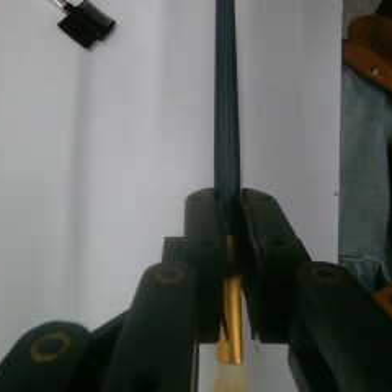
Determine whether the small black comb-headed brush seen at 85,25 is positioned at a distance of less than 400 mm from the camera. Yes.
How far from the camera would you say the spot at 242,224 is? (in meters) Looks like 0.101 m.
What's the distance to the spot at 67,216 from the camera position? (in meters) I'd estimate 0.193 m.
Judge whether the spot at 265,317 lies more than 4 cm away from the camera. Yes.
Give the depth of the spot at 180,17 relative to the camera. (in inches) The spot at 180,17 sits about 8.8 in away.
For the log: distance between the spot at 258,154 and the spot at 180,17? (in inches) Around 3.9 in.
